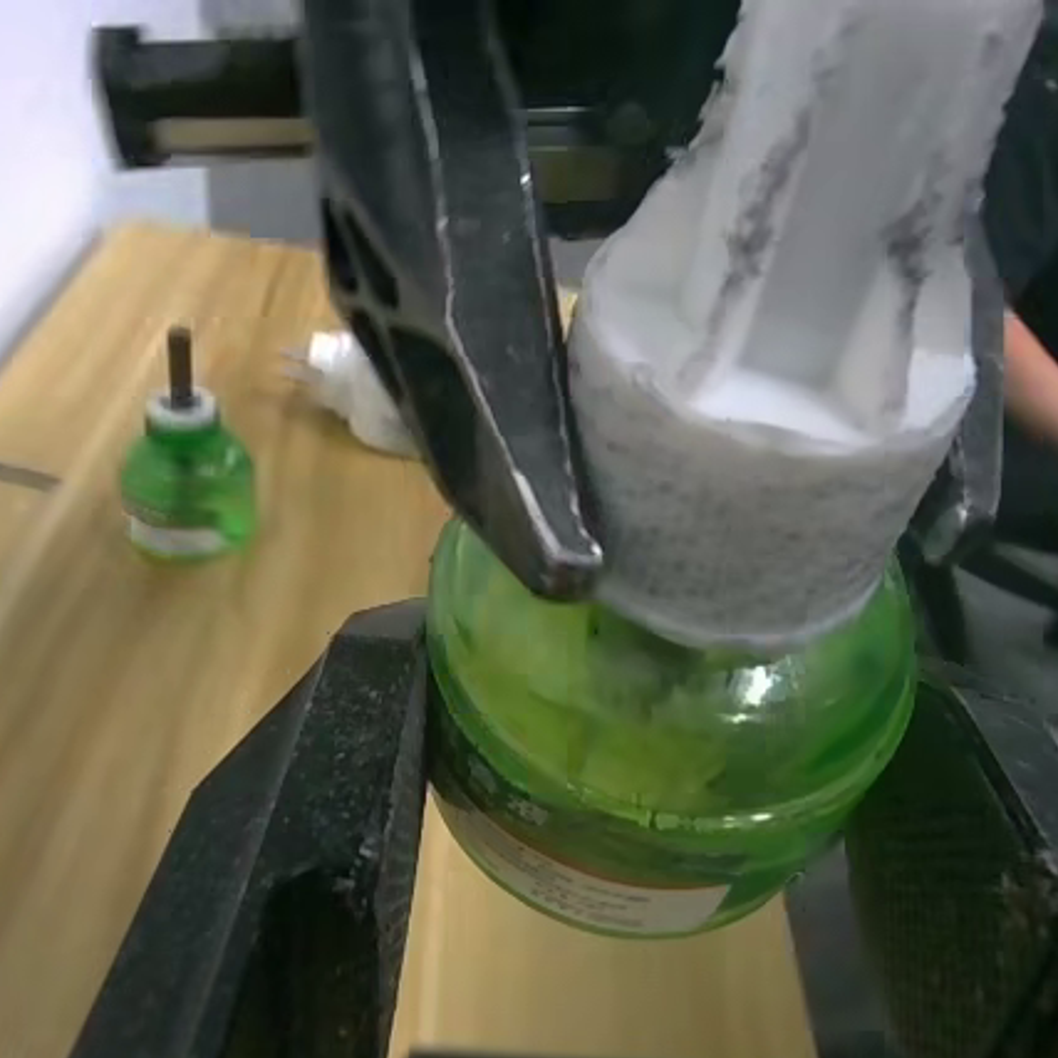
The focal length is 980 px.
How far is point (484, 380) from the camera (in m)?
0.064
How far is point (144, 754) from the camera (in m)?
0.289
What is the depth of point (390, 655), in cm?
7.8
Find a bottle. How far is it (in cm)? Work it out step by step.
Position in the image: (642, 781)
Edges: (431, 717), (882, 763)
Size in pixels = √((882 − 431)² + (763 − 717)²) = 453 px
Physical size ≈ 3.5 cm
Distance = focal length × physical size / size in pixels = 980 × 3.5 / 453 = 7.6 cm
